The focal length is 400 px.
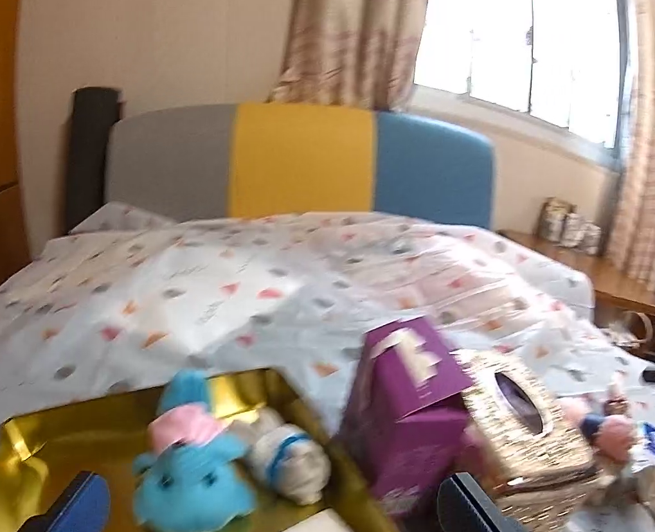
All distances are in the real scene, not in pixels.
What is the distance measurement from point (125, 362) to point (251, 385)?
0.177 m

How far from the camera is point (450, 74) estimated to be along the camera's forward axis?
134.9 centimetres

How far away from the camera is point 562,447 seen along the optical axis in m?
0.240

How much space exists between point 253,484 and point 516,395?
0.783 ft

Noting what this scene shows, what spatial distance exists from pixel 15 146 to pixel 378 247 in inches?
54.25

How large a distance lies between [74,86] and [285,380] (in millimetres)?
1387

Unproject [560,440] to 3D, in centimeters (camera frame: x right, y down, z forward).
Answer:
(18.9, 12.1, 24.8)

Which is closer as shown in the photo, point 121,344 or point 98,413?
point 98,413

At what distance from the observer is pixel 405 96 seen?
1177 millimetres

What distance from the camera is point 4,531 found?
16.8cm

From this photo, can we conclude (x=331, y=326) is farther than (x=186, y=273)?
No

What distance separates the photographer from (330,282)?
77.5cm

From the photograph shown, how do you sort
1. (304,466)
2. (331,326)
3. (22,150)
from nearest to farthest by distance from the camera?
(304,466) → (331,326) → (22,150)

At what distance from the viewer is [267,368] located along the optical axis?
368mm

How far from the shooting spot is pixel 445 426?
24.1cm

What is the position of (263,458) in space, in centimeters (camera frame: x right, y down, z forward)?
(-4.7, 14.5, 27.1)

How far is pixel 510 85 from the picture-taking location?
53.75 inches

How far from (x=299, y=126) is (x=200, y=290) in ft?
2.101

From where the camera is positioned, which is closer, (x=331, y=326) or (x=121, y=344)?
(x=121, y=344)

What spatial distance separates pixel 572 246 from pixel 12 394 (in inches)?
69.06

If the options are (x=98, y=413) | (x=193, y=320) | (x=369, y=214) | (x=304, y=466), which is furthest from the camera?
(x=369, y=214)

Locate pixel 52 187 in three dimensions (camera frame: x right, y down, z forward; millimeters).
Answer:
(-1016, -362, 1227)

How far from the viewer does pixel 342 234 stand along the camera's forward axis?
97.1cm
